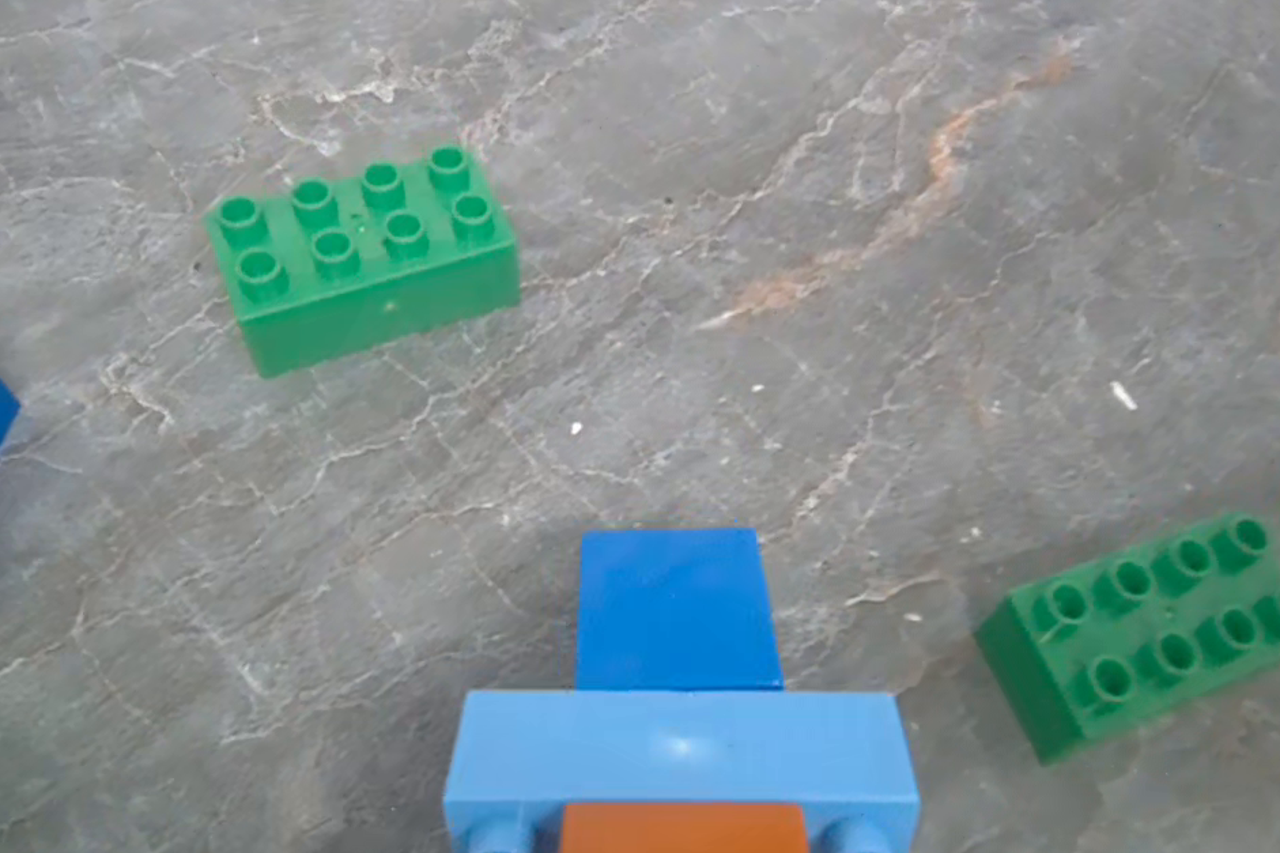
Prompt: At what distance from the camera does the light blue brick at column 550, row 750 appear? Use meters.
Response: 0.126 meters

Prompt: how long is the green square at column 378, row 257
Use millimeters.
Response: 62 millimeters

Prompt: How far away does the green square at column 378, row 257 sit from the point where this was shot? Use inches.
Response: 8.2 inches

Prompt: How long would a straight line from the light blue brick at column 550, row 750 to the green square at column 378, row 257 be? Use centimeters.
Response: 13.1 centimeters

